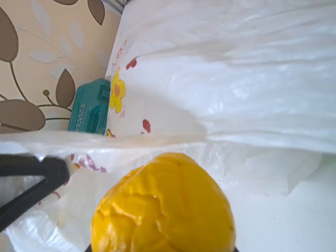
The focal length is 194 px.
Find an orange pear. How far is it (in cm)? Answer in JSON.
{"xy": [163, 228], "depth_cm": 6.7}
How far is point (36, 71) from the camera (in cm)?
57.5
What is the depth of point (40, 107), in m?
0.59
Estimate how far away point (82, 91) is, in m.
0.58
